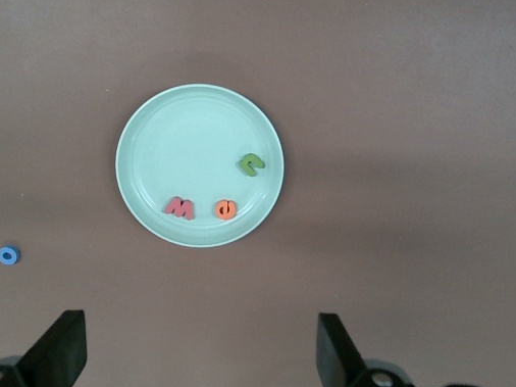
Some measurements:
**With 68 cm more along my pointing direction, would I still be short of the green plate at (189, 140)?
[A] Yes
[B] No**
[B] No

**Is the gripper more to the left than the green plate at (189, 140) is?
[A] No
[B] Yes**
[A] No

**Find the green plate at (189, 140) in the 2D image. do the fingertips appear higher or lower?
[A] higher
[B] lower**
[B] lower

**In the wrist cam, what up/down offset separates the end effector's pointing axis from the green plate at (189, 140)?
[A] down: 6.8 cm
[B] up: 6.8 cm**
[B] up: 6.8 cm

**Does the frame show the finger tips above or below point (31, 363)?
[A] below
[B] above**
[B] above

